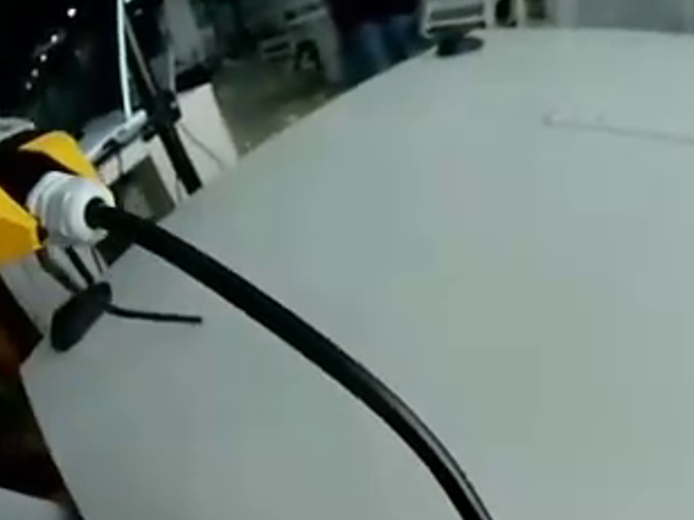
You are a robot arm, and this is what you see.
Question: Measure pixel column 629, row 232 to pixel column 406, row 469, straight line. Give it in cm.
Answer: 22.8 centimeters

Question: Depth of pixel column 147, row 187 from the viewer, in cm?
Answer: 211.3 centimeters

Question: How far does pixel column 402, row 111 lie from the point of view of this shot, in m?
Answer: 0.670 meters

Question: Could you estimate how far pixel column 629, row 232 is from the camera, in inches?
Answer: 11.7 inches

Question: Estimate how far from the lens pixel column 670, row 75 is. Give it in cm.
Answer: 54.9 centimeters

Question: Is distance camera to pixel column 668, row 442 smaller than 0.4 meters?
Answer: yes

